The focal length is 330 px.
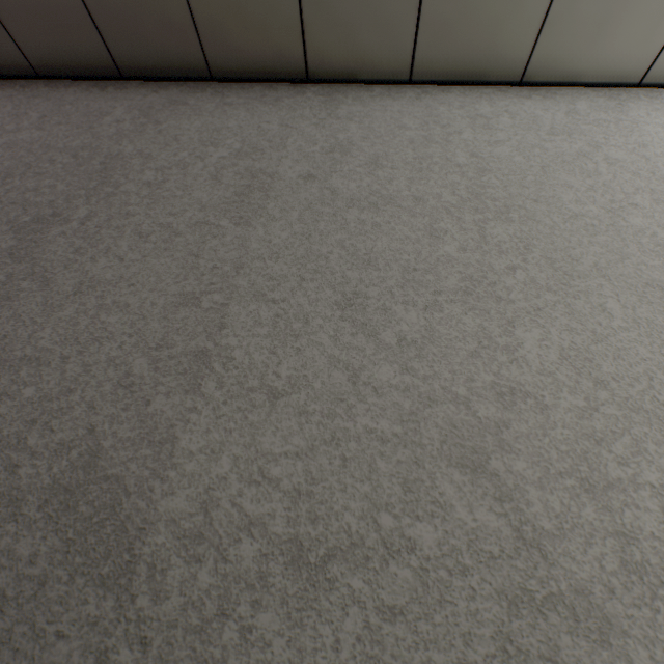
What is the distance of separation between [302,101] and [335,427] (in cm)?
155

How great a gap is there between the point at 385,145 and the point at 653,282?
1038 mm

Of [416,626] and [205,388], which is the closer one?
[416,626]

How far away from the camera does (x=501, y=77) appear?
153 centimetres

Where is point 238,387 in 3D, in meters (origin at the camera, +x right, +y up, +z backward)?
(-0.25, -0.15, -0.88)

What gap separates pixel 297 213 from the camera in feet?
3.95

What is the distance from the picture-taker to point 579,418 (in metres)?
0.80

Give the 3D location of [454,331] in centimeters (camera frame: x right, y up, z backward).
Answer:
(35, 0, -93)

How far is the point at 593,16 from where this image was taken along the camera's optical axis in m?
1.31

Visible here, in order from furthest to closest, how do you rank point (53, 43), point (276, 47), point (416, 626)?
point (53, 43), point (276, 47), point (416, 626)

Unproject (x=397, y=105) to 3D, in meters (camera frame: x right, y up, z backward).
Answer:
(0.30, 1.04, -1.52)

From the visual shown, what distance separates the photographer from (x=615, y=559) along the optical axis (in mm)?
662

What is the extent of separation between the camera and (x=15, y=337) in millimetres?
1000

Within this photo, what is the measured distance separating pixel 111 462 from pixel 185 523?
0.81ft

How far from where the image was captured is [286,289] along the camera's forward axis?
1.04m

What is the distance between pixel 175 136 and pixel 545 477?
6.05ft

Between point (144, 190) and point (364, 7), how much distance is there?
1.19 m

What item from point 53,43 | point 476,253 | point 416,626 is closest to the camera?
point 416,626

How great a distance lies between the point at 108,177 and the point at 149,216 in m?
0.34

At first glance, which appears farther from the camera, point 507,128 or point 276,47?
point 276,47

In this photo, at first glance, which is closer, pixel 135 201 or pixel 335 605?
pixel 335 605

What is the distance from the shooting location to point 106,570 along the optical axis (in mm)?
697

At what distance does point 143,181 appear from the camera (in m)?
1.34
